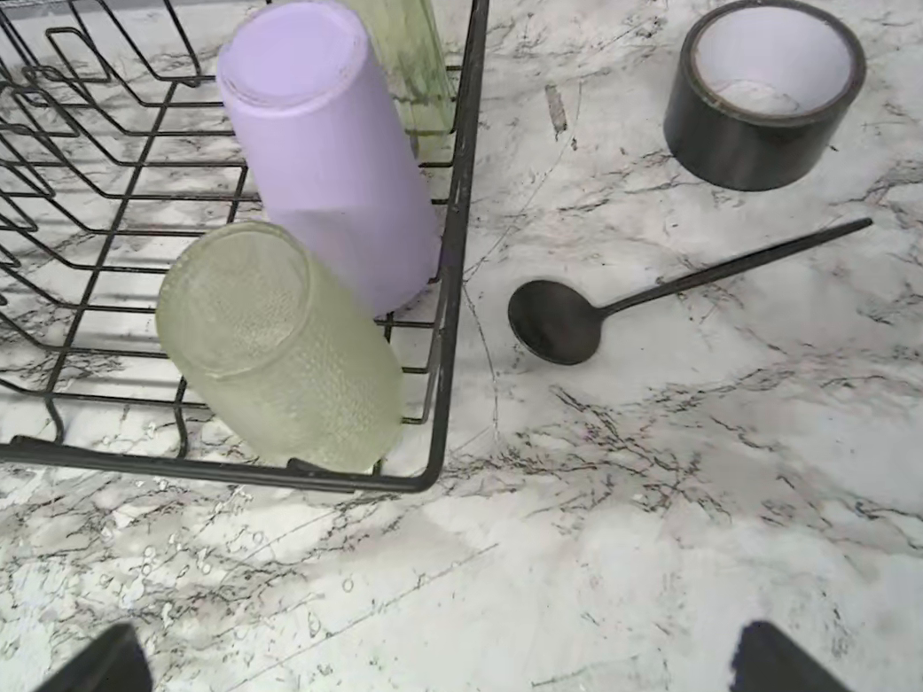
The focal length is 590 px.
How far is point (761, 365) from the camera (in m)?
0.305
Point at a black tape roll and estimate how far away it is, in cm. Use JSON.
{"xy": [747, 134], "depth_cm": 31.5}
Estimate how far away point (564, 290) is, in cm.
32.8
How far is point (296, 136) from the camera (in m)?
0.223
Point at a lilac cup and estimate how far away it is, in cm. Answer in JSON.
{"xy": [303, 89], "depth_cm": 21.8}
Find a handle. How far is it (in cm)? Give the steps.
Pixel: (788, 248)
Edge pixels: (599, 311), (871, 221)
Apparent size = √((871 − 599)² + (311 − 221)²) = 287 px
True size ≈ 15.7 cm
Depth = focal length × true size ÷ apparent size = 590 × 15.7 ÷ 287 = 32.3 cm
